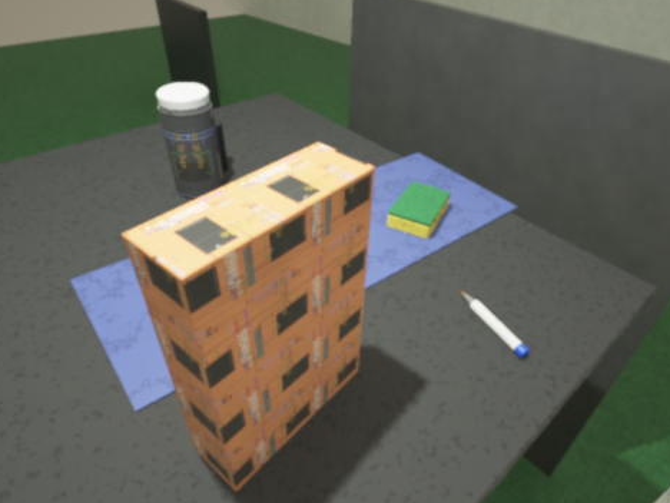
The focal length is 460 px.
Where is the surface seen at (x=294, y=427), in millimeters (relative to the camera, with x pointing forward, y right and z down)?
(406, -36, 155)

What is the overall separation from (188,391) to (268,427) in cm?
7.9

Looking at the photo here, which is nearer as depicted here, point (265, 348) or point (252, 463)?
point (265, 348)

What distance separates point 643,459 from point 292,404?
4.394ft

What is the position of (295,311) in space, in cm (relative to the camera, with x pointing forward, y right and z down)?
(32.3, -2.7, 4.2)

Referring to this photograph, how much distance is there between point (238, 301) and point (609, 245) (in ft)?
2.630

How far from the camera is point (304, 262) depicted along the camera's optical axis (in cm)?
30.4

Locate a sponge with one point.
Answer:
[418,209]

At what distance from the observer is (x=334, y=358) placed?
408mm

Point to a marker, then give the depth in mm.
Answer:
[497, 327], 501 mm

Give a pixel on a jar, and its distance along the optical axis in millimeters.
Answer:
(191, 138), 641 millimeters

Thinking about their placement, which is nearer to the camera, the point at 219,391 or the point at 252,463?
the point at 219,391

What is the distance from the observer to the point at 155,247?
246mm

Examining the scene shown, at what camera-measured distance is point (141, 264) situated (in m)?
0.258

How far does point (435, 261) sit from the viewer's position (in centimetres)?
60.4

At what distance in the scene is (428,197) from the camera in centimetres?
67.1

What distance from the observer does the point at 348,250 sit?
13.49 inches

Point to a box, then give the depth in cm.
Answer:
[259, 301], 28.5 cm

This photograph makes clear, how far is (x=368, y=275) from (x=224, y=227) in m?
0.334

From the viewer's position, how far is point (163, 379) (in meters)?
0.454
